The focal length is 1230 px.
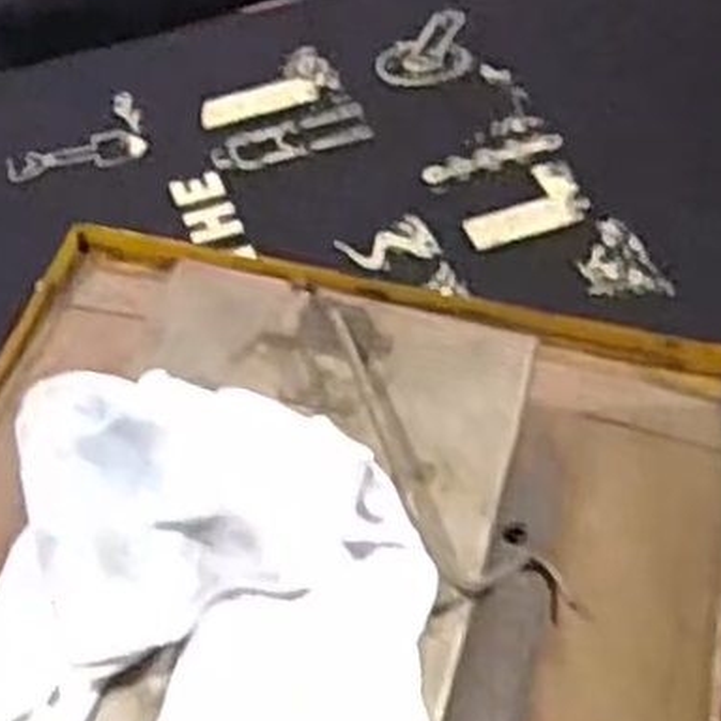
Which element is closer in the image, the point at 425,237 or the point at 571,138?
the point at 425,237

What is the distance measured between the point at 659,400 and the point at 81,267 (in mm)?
308

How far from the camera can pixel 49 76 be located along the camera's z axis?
0.840m

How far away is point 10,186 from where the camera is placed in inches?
29.84

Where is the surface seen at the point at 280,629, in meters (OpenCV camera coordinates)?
(-0.025, 0.085, 0.388)

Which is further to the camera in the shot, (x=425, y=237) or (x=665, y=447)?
(x=425, y=237)

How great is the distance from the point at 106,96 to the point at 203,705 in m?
0.548

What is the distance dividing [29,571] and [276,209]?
0.417m

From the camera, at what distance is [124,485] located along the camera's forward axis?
0.364m

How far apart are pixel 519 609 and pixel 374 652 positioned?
0.103m

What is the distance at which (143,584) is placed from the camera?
36.1 cm

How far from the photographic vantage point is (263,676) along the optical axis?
1.241ft

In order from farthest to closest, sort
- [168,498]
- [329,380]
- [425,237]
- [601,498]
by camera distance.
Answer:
[425,237], [601,498], [329,380], [168,498]

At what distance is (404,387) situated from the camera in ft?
1.503

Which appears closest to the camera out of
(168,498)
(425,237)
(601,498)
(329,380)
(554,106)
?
(168,498)

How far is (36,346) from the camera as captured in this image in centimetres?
61.4

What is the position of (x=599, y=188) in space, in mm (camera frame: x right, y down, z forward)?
(166, -119, 880)

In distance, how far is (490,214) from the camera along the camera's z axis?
76.2 centimetres

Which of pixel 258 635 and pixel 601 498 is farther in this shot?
pixel 601 498

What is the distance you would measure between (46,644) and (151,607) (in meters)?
0.038

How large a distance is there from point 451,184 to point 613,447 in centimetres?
28.1

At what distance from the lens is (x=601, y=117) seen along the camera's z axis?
0.876m

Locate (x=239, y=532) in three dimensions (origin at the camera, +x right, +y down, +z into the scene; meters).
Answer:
(-0.037, 0.052, 0.371)
